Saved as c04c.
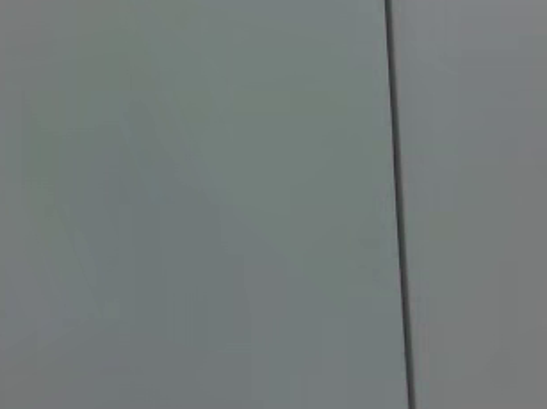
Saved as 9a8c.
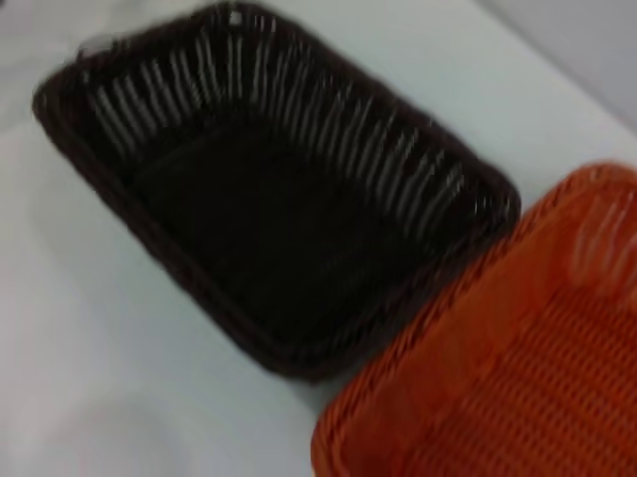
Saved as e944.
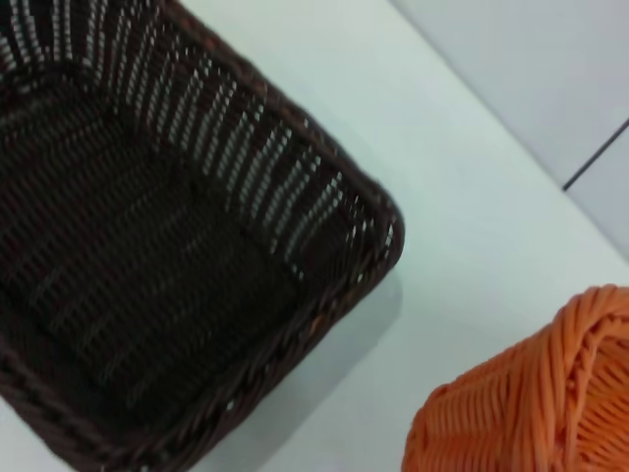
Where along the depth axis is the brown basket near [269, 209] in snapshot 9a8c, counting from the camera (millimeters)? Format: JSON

{"result_mm": 485}

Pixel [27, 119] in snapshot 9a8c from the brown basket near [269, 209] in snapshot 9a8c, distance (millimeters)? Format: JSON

{"result_mm": 239}

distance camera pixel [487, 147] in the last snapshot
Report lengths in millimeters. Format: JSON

{"result_mm": 514}

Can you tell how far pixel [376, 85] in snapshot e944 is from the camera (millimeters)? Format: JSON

{"result_mm": 514}

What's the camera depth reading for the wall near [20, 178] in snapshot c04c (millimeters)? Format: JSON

{"result_mm": 454}

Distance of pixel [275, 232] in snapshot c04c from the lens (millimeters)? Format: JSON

{"result_mm": 466}

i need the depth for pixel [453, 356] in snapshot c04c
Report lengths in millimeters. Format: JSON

{"result_mm": 471}

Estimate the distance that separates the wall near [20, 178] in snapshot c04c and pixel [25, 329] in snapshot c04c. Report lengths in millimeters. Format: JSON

{"result_mm": 64}

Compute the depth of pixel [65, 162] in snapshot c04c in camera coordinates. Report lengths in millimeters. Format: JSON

{"result_mm": 457}

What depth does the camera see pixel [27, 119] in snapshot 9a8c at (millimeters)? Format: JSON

{"result_mm": 538}

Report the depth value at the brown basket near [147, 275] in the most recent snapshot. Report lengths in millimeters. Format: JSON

{"result_mm": 375}

